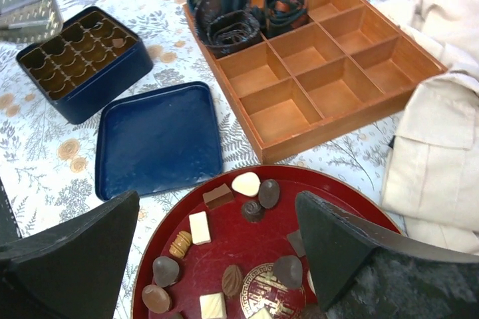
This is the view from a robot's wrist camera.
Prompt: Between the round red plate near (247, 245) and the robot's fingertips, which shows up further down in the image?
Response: the round red plate near (247, 245)

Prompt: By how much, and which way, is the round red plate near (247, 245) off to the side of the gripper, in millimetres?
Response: right by 35mm

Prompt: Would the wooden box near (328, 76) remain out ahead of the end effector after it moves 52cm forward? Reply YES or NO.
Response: NO

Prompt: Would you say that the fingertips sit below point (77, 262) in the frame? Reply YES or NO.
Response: NO

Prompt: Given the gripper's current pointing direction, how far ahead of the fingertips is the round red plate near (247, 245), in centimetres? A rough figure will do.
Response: 6cm

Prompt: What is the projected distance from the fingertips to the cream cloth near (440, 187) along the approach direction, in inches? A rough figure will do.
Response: 4in

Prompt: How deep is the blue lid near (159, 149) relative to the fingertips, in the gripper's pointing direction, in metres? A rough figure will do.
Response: 0.21m

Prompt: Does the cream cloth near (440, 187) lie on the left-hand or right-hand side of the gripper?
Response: right

